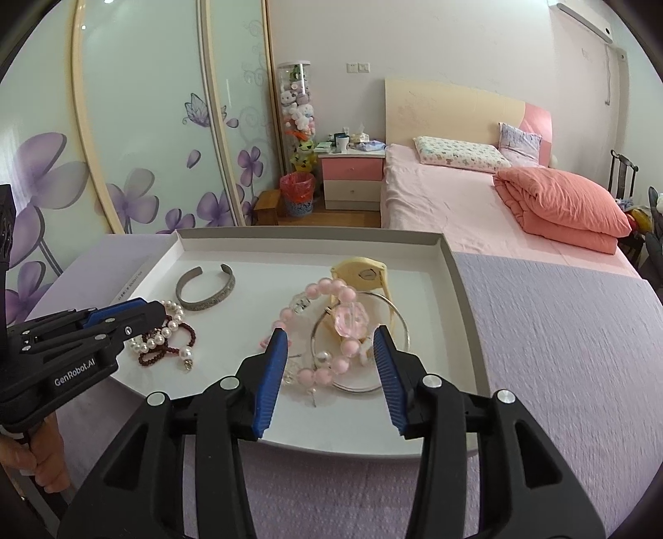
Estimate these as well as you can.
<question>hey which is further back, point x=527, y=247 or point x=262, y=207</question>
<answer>point x=262, y=207</answer>
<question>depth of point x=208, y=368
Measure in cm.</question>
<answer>approx. 17.6 centimetres</answer>
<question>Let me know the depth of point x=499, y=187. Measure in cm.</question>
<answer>approx. 112.0 centimetres</answer>
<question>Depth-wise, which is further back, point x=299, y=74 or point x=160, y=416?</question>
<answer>point x=299, y=74</answer>
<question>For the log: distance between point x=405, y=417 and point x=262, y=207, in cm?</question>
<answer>approx. 167.8 centimetres</answer>
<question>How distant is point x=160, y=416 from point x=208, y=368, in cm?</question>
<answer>approx. 13.4 centimetres</answer>
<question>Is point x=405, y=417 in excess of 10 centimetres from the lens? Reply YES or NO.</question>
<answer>NO</answer>
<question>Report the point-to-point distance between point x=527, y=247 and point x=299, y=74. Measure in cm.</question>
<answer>approx. 180.3 centimetres</answer>
